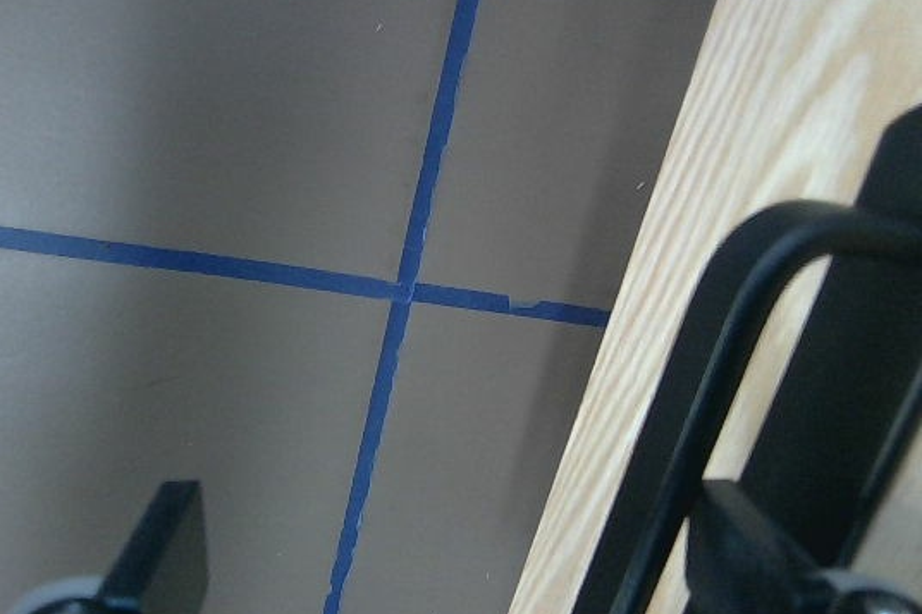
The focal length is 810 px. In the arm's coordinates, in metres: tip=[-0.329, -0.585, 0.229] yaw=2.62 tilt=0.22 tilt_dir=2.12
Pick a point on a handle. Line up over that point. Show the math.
Handle: at (682, 411)
Going straight down, the gripper lands at: (324, 239)
Offset right in the image ≈ 0.033 m
Offset up in the image ≈ 0.029 m (as if seen from straight overhead; perspective puts the point's pixel below the landing spot)
Image right, in the arm's axes = (cos(yaw), sin(yaw)) = (cos(2.62), sin(2.62)) = (-0.867, 0.498)
Image up, in the arm's axes = (-sin(yaw), cos(yaw)) = (-0.498, -0.867)
Move = offset right · image right + offset up · image up = 0.033 · (-0.867, 0.498) + 0.029 · (-0.498, -0.867) = (-0.043, -0.009) m
Target = tip + move = (-0.329, -0.585) + (-0.043, -0.009) = (-0.372, -0.594) m
Distance to move = √((-0.043)² + (-0.009)²) = 0.044 m
Already lined up (within 0.02 m)? 0.044 ≥ 0.02, so no
